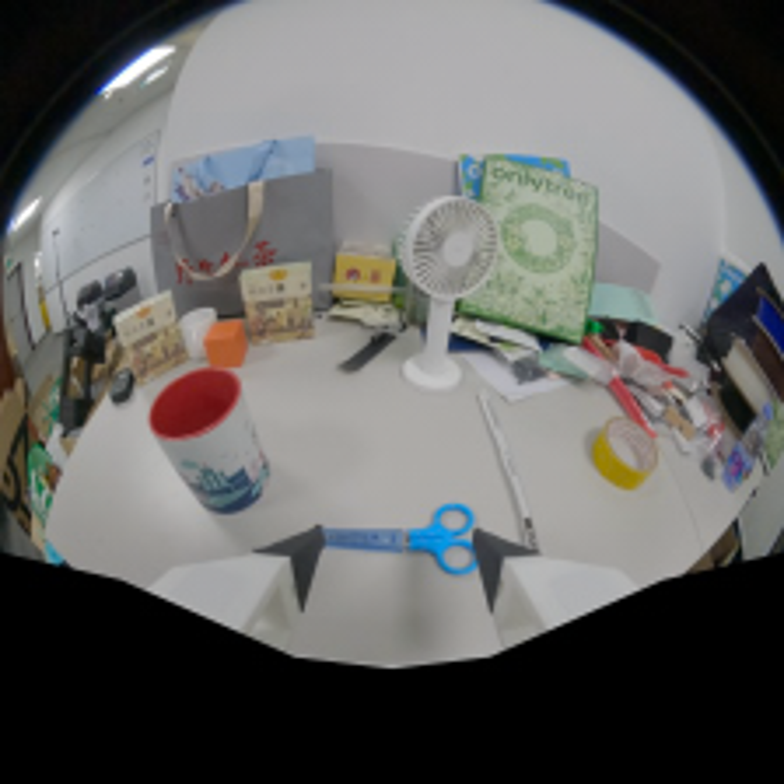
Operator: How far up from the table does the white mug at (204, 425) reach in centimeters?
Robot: 9.3
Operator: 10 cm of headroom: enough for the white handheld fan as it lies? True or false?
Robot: false
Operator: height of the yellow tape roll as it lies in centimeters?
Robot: 3.1
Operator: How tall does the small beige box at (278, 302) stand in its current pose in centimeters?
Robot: 10.8
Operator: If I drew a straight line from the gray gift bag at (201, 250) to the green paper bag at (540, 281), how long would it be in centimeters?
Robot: 51.3
